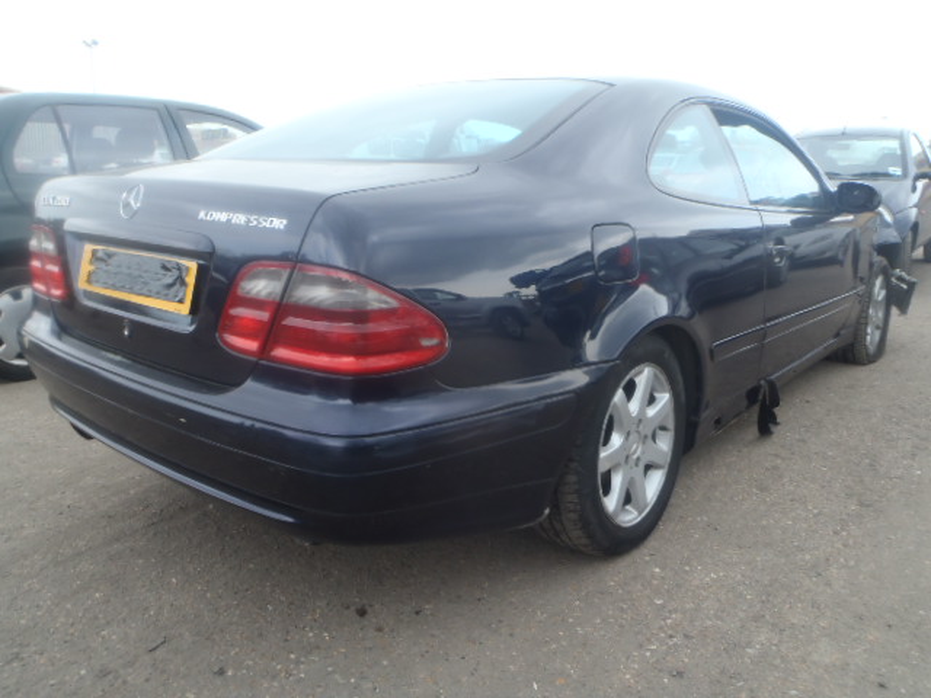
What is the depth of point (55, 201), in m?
2.036
